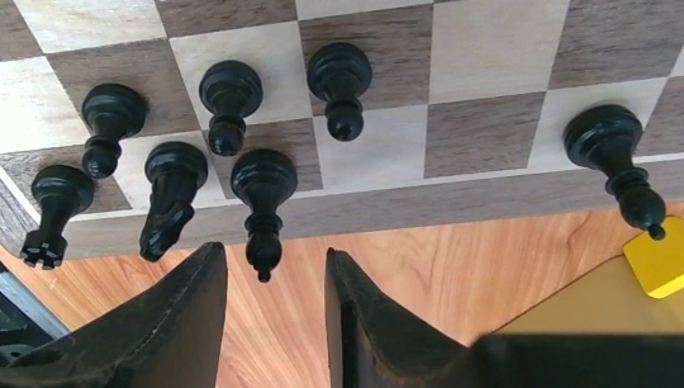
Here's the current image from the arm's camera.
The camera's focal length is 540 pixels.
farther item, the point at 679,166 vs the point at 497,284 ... the point at 497,284
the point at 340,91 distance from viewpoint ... 12.6 centimeters
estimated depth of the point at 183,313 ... 9.5 centimeters
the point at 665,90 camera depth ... 14.9 centimeters
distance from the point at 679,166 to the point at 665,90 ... 3.6 centimeters
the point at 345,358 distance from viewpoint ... 9.5 centimeters
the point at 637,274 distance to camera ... 24.1 centimeters
